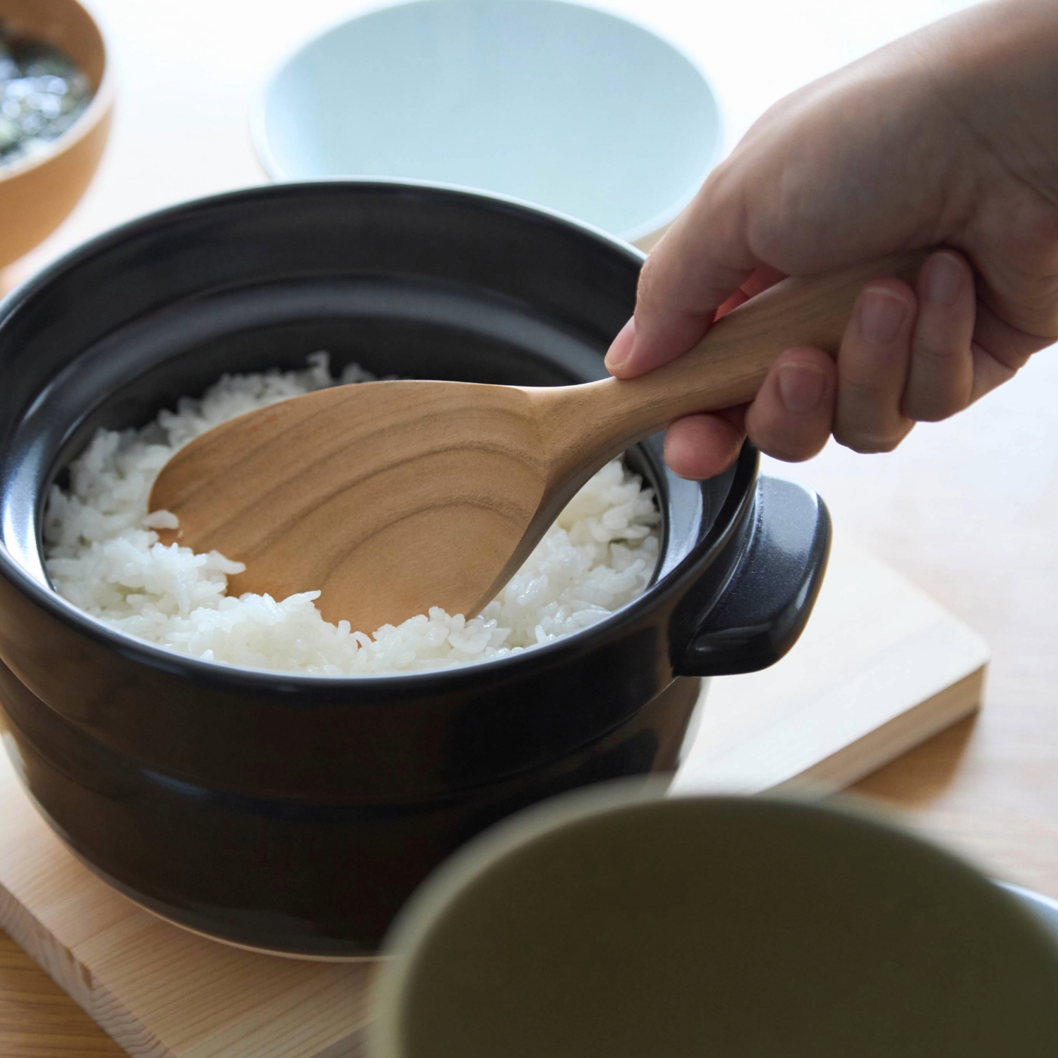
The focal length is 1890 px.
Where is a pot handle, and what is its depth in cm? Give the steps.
Pixel: (764, 586)
Edges: (717, 675), (812, 493)
Apparent size = √((812 - 717)² + (675 - 493)²) = 205 px
Real size ≈ 4.3 cm
Distance from the camera = focal length · real size / apparent size = 1890 · 4.3 / 205 = 39.6 cm
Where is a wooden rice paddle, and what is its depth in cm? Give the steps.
Pixel: (457, 465)
Edges: (166, 539), (922, 258)
Apparent size = √((922 - 166)² + (539 - 258)²) = 807 px
Real size ≈ 18.6 cm
Distance from the camera = focal length · real size / apparent size = 1890 · 18.6 / 807 = 43.6 cm
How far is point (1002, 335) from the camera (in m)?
0.446
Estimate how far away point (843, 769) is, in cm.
46.8
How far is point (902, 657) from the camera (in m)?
0.487
